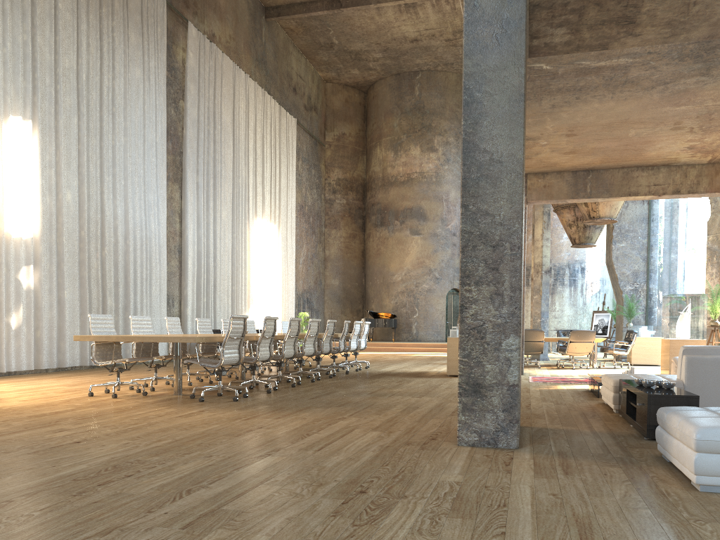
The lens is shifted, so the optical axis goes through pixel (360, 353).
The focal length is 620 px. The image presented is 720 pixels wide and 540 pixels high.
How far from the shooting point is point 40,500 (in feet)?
10.1

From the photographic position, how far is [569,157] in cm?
1068

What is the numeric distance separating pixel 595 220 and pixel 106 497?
49.2 ft

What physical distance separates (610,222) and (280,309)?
36.5 ft

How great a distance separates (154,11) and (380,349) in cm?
1348

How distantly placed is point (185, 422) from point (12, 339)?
21.7 ft

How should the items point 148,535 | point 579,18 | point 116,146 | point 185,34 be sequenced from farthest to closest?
point 185,34 > point 116,146 > point 579,18 > point 148,535

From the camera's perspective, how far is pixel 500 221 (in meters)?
4.48

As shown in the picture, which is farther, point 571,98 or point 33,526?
point 571,98

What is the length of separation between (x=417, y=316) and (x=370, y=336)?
6.96 ft

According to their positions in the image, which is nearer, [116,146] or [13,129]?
[13,129]

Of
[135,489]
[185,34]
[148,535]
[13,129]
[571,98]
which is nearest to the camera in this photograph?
[148,535]

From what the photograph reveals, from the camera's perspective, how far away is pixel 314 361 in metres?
16.1

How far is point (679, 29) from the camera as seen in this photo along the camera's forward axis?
490 centimetres

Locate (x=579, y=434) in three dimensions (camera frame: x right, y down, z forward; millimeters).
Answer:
(1839, 675, 5172)

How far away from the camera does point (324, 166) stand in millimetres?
26905

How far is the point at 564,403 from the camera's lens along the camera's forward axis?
287 inches

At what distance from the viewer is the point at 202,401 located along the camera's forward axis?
7.21 meters

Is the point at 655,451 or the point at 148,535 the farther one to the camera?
the point at 655,451

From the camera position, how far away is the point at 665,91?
7.68 meters

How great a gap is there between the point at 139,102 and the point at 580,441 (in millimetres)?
12863

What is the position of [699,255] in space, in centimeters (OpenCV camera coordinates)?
(1598, -462, 2911)

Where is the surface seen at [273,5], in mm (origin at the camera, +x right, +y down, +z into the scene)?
(-2885, -11550, 20532)
